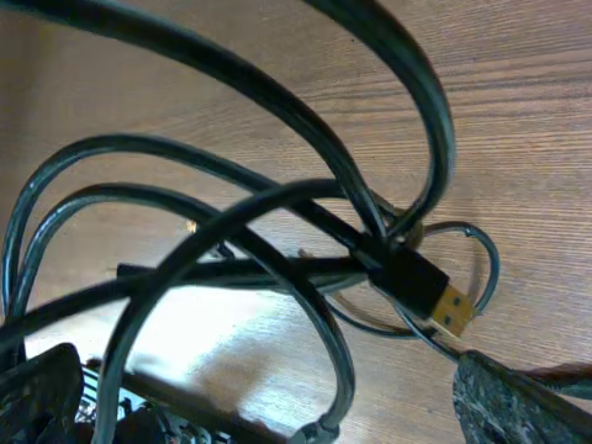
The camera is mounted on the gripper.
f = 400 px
| distance from camera to the surface at [238, 332] | 43.8 cm. |
| the surface at [412, 360] camera range | 33.6 cm. |
| the surface at [444, 341] vs the surface at [230, 363] closest | The surface at [444, 341]. |
| the surface at [183, 231] depth | 46.7 cm. |
